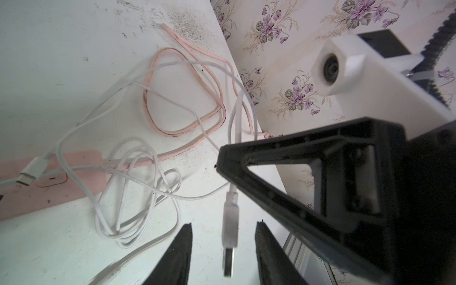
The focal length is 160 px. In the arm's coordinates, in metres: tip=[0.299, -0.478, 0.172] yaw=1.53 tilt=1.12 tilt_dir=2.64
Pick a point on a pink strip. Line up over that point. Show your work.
Pink strip: pixel (94, 178)
Spot straight below the gripper: (225, 230)
Gap right in the picture ≈ -0.062 m
Gap up in the picture ≈ 0.043 m
Picture right, in the arm's axes = (cos(yaw), sin(yaw)) = (cos(1.53), sin(1.53)) = (0.041, 0.999)
Picture up, in the arm's axes = (-sin(yaw), cos(yaw)) = (-0.999, 0.041)
Move = gap right · picture right + gap up · picture up = -0.062 · (0.041, 0.999) + 0.043 · (-0.999, 0.041) = (-0.045, -0.060) m
New position = tip + move = (0.299, -0.478) + (-0.045, -0.060) = (0.254, -0.538) m
Length of the move = √((-0.045)² + (-0.060)²) = 0.075 m
Lined up before the move (within 0.02 m)? 0.075 ≥ 0.02, so no
